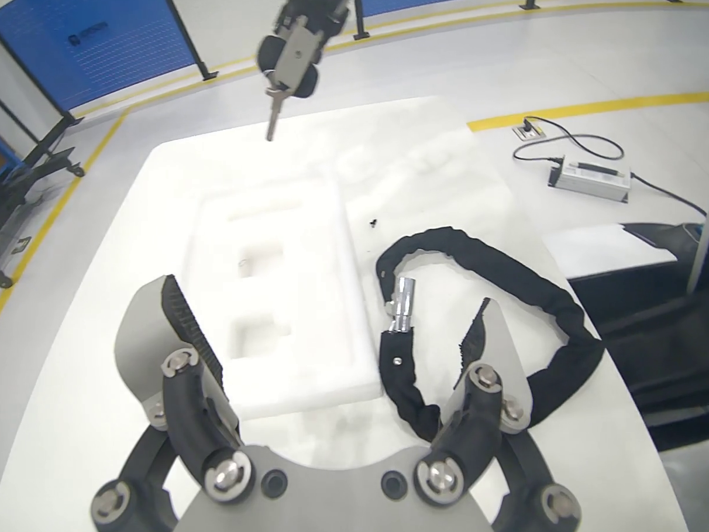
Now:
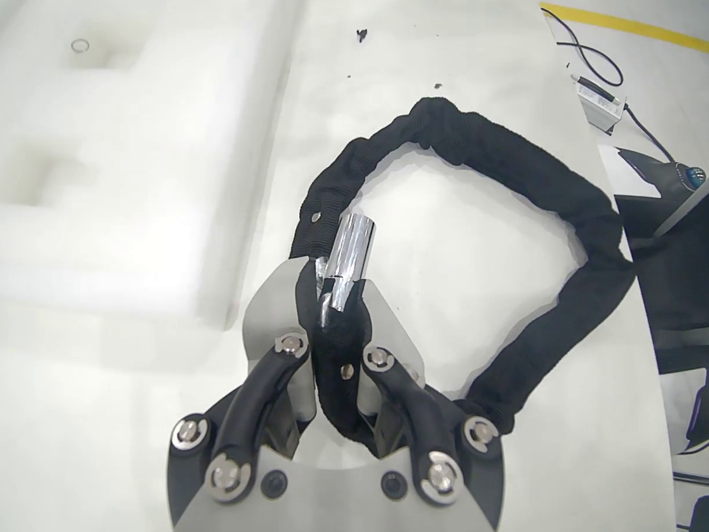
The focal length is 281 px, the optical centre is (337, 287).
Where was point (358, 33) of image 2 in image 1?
[371, 223]
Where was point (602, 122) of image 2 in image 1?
[614, 194]
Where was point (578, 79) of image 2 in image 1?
[578, 165]
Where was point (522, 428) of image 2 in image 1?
hidden
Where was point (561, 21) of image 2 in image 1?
[550, 121]
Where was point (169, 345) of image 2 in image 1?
[274, 437]
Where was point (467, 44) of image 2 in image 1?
[443, 212]
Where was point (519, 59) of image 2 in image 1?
[482, 212]
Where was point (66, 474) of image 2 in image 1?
hidden
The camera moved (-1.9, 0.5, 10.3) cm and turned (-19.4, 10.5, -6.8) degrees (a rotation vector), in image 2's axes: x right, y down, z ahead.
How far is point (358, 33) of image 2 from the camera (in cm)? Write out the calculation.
Match in image 1: (371, 223)
Lens distortion: too large to triangulate
Depth by eye ≈ 21.4 cm
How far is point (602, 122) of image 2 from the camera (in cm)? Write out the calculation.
Match in image 1: (614, 194)
Lens distortion: too large to triangulate
Depth by eye ≈ 90.8 cm
